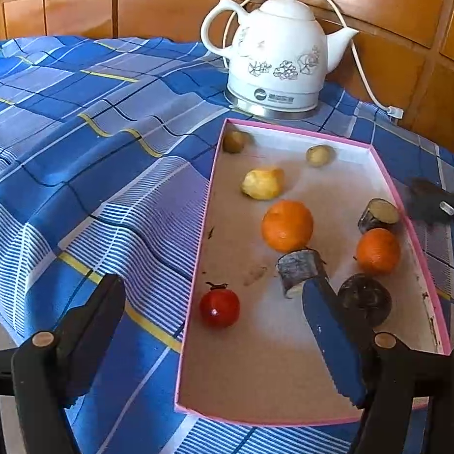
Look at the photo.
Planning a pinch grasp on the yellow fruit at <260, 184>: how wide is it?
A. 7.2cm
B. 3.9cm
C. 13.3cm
B. 3.9cm
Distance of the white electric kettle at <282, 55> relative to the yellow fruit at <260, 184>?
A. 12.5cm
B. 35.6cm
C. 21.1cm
C. 21.1cm
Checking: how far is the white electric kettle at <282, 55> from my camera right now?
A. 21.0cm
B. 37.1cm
B. 37.1cm
